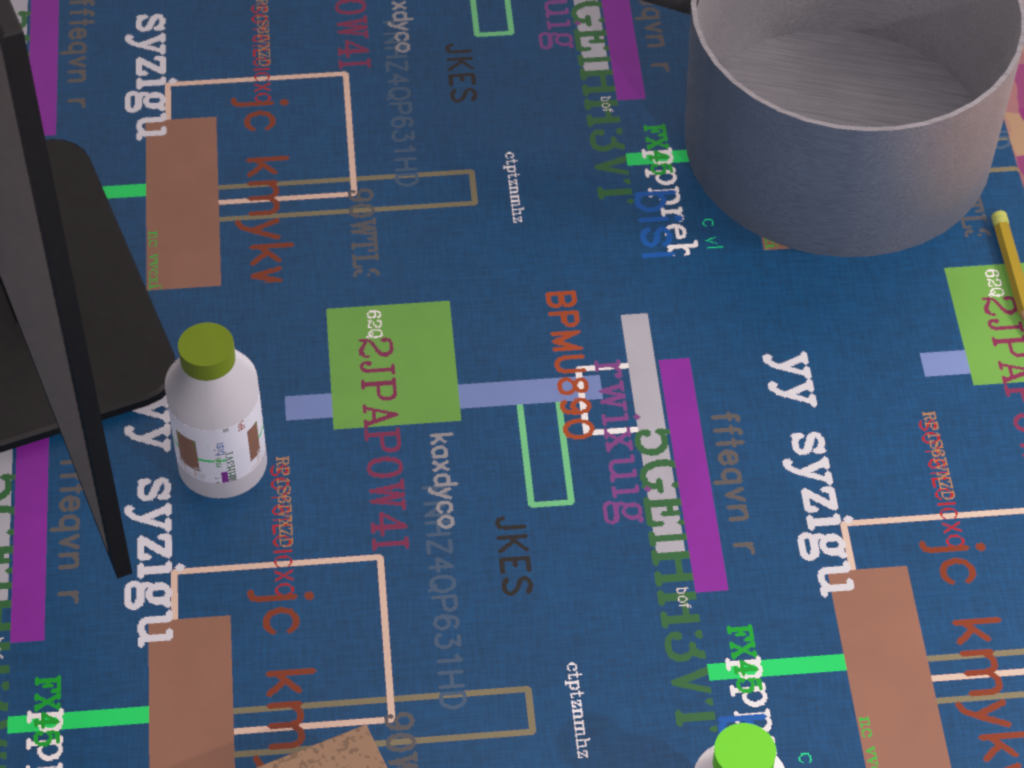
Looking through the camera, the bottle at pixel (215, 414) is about 5 ft away.
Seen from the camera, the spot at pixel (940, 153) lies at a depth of 5 ft.
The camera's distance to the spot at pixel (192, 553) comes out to 5 ft.
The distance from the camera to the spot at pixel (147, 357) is 5 ft.
